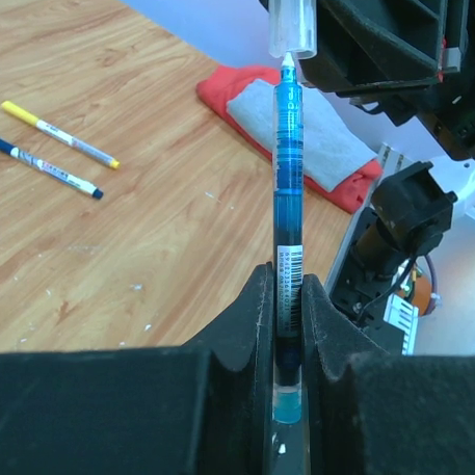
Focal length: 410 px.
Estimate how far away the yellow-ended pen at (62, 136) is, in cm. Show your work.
Actual size ≈ 14.4 cm
Opposite edges: (2, 103), (118, 166)
Size in the image = √((118 - 2)² + (166 - 103)²) = 132 px
Depth = focal length × actual size / size in the image = 410 × 14.4 / 132 = 44.7 cm
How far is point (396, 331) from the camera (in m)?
0.49
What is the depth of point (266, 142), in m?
0.58
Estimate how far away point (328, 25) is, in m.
0.16
